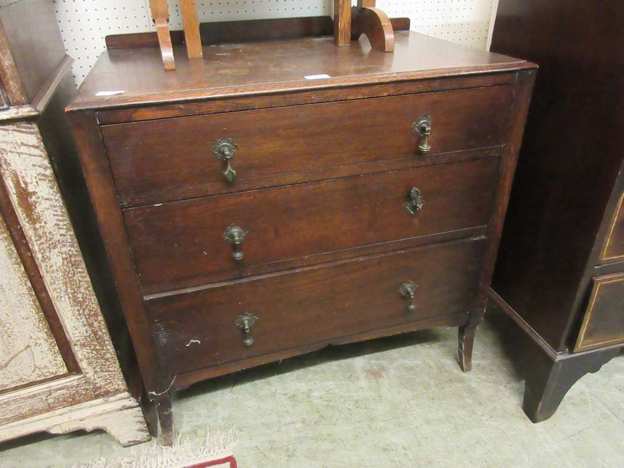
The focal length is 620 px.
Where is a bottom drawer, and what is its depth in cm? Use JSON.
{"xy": [312, 304], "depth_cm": 143.7}
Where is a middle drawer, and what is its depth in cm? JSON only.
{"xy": [301, 220], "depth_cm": 130.5}
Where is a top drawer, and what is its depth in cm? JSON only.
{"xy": [294, 141], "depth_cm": 121.3}
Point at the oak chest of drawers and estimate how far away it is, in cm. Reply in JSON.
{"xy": [296, 194], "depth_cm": 127.1}
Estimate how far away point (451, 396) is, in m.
1.641
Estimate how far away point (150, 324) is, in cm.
133.4
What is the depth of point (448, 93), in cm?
125.8
